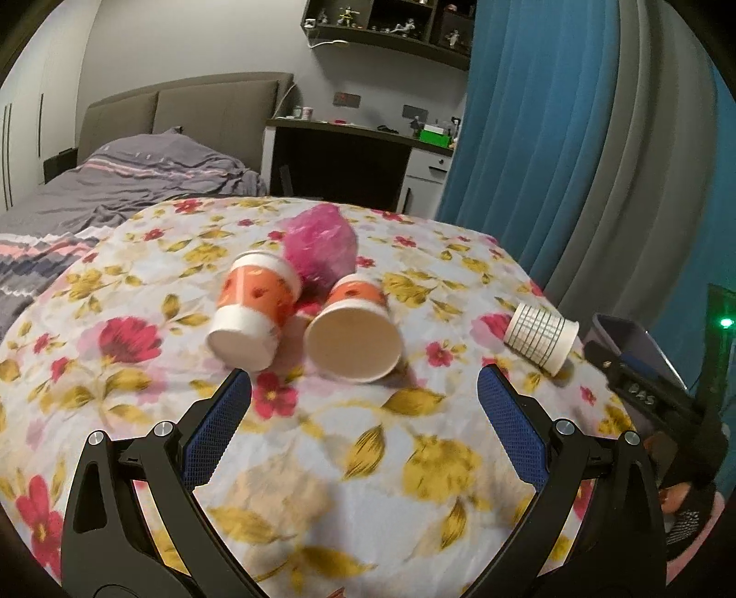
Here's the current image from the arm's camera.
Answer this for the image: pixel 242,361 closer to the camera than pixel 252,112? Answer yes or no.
Yes.
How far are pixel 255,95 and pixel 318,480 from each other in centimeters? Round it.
178
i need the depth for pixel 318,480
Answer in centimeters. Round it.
15
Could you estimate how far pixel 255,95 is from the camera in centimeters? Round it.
124
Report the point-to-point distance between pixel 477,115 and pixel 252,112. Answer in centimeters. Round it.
121
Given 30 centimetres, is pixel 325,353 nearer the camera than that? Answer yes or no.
Yes.
